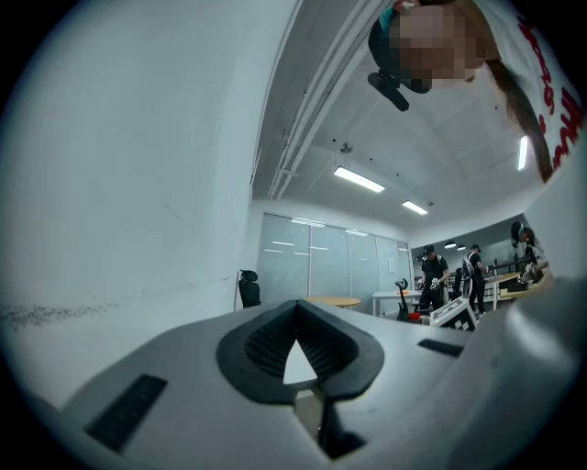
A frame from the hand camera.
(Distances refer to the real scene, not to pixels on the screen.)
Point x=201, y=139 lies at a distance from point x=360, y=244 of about twelve feet.
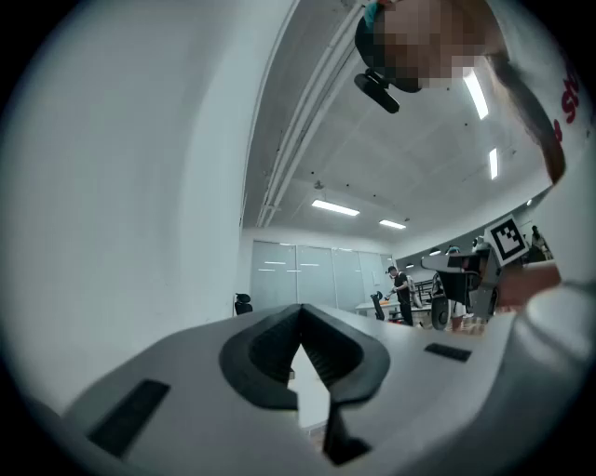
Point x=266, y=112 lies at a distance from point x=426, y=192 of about sixteen feet.
